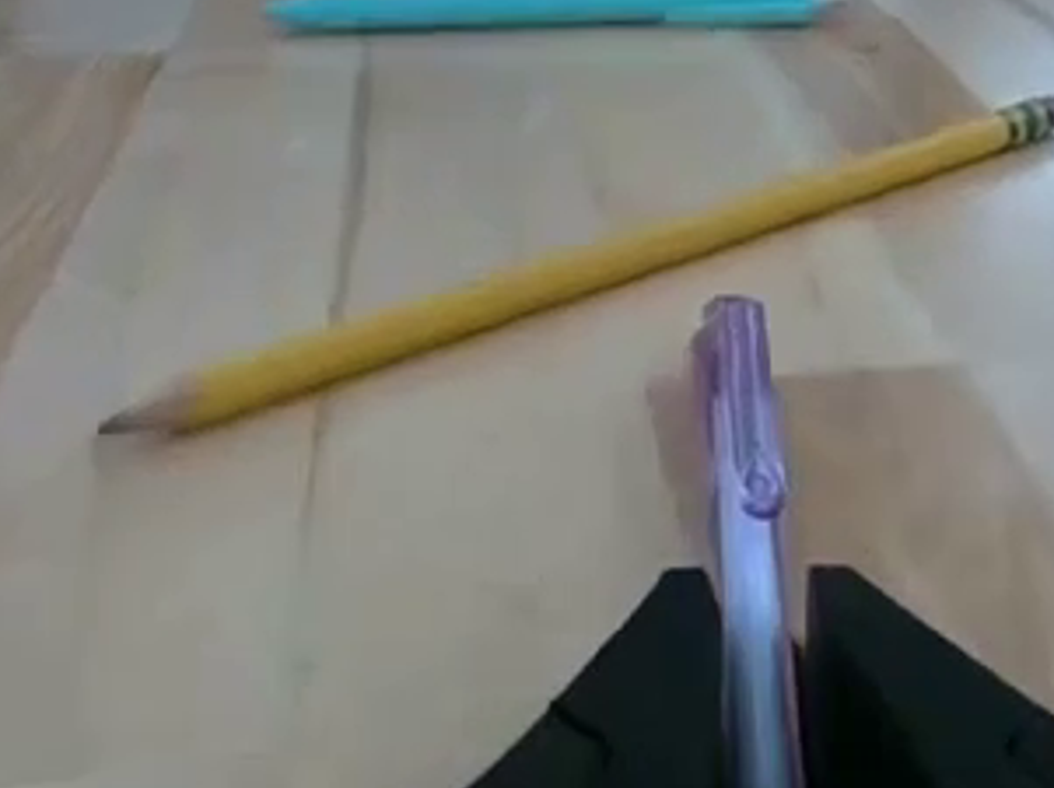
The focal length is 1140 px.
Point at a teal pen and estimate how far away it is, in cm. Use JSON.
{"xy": [716, 1], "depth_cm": 26.7}
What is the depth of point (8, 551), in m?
0.130
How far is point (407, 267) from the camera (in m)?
0.180
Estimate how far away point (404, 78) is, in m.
0.242
